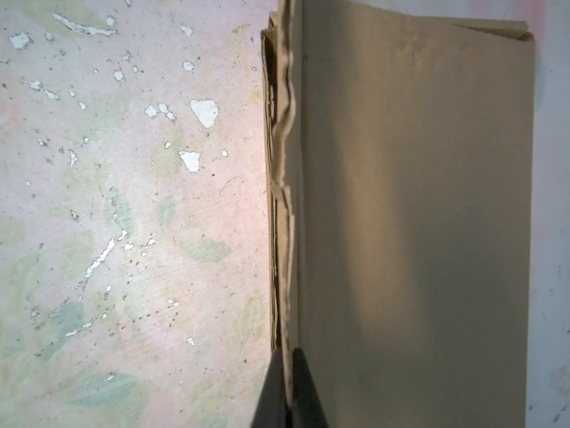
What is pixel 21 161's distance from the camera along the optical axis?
0.551 feet

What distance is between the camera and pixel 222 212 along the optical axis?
0.606 ft

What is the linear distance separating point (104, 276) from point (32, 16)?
171 mm

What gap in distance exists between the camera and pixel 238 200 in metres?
0.19

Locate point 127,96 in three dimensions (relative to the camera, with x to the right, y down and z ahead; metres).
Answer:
(-0.113, -0.078, 0.175)

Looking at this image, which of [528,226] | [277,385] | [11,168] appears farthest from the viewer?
[528,226]

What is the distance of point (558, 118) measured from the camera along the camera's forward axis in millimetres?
219

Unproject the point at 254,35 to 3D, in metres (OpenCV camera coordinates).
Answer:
(-0.022, -0.124, 0.186)

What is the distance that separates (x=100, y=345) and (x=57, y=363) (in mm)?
32

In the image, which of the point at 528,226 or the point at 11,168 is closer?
the point at 11,168

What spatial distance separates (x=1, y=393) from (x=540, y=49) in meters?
0.50

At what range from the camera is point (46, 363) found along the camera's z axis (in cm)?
17.2

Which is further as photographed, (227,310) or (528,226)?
(528,226)

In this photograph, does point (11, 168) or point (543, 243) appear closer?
point (11, 168)

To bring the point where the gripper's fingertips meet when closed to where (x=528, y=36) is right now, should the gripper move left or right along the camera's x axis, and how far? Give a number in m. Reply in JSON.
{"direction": "right", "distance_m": 0.206}

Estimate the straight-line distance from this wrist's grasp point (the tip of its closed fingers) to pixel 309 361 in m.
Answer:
0.08

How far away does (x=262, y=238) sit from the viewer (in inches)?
7.42

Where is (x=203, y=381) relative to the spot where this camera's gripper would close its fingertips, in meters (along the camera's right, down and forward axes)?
(-0.063, 0.069, 0.093)

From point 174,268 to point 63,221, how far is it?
0.08 meters

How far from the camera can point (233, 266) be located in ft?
0.61

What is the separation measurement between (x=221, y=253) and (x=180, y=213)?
41 mm

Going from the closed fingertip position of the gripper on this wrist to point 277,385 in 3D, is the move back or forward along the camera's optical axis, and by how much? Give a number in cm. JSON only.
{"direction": "back", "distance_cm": 2.0}

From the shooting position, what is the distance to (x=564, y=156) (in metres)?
0.22

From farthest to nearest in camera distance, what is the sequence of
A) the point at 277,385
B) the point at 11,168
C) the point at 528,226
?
the point at 528,226
the point at 11,168
the point at 277,385

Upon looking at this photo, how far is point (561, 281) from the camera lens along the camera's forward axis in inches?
8.82

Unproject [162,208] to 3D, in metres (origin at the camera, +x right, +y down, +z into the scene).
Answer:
(-0.091, -0.003, 0.179)

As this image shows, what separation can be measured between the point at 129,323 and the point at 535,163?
362 mm
